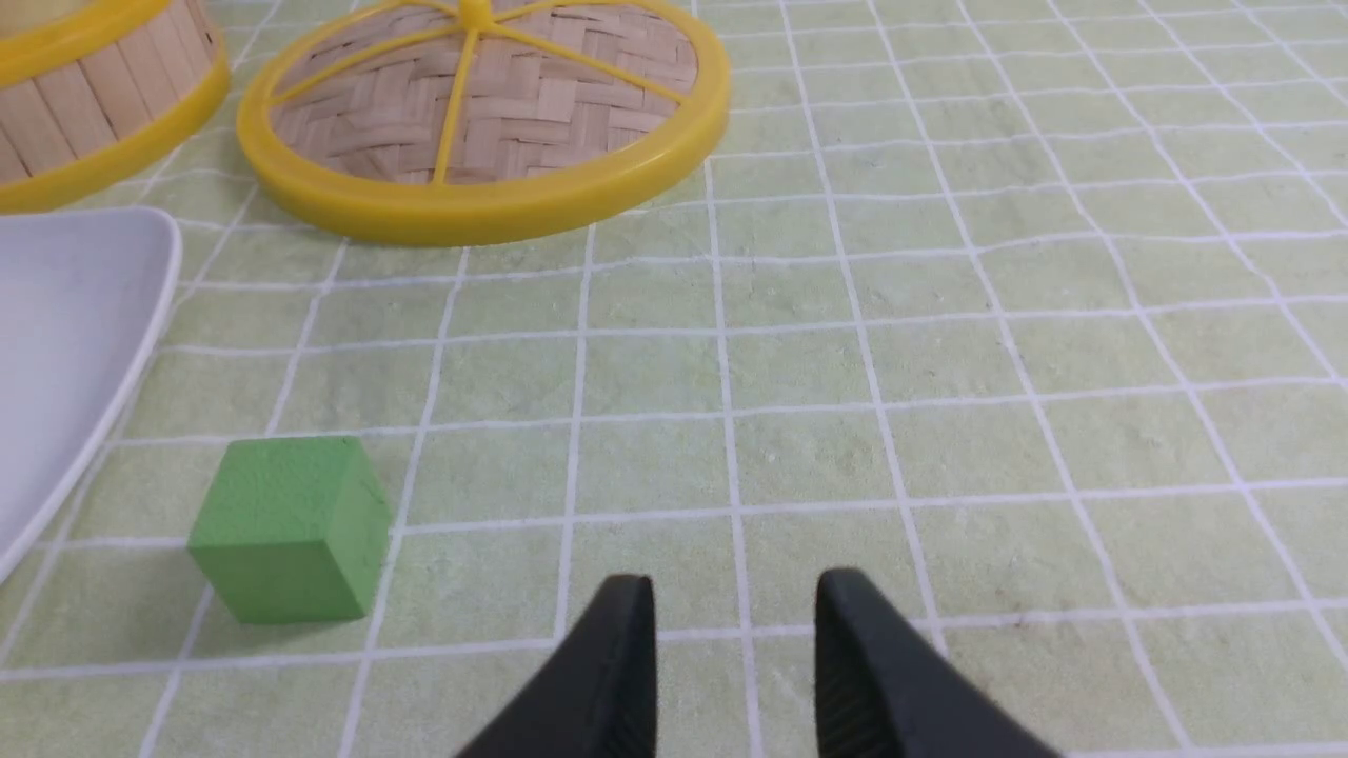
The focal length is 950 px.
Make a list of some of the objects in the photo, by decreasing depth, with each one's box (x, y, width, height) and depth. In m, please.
- yellow woven basket: [0, 0, 229, 213]; 0.394 m
- white plate: [0, 208, 181, 373]; 0.341 m
- green cube: [187, 437, 204, 187]; 0.227 m

